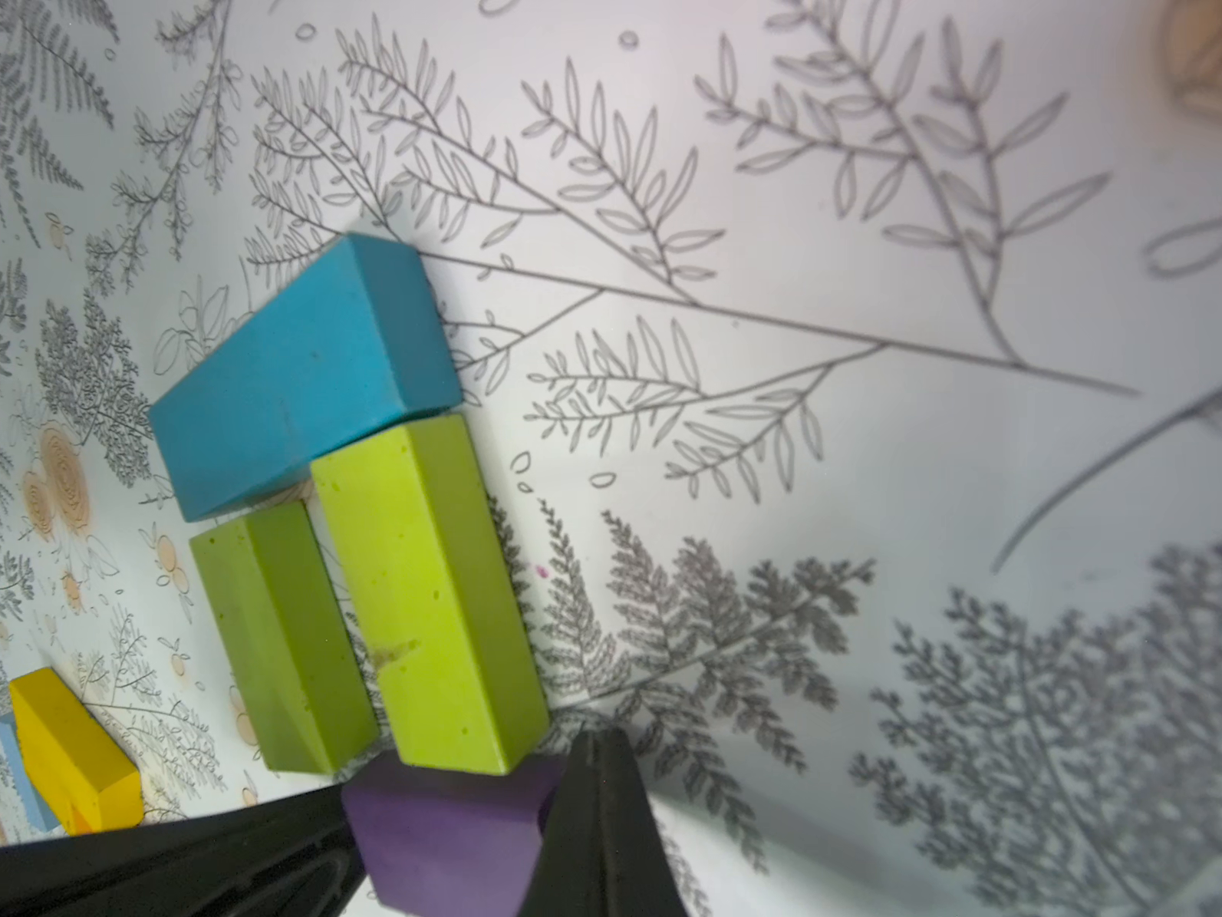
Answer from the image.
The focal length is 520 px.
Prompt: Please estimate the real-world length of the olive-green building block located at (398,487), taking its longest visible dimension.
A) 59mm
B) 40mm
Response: A)

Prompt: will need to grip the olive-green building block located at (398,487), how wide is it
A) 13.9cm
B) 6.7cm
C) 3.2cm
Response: C)

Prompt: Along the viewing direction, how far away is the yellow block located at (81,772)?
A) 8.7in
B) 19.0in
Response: A)

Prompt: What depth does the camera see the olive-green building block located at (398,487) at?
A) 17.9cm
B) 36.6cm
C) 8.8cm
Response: C)

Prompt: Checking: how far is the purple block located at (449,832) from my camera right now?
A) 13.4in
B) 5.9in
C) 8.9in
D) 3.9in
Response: D)

